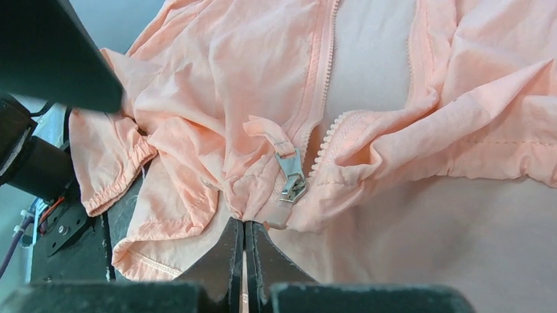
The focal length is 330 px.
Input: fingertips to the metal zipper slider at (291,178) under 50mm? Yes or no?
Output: Yes.
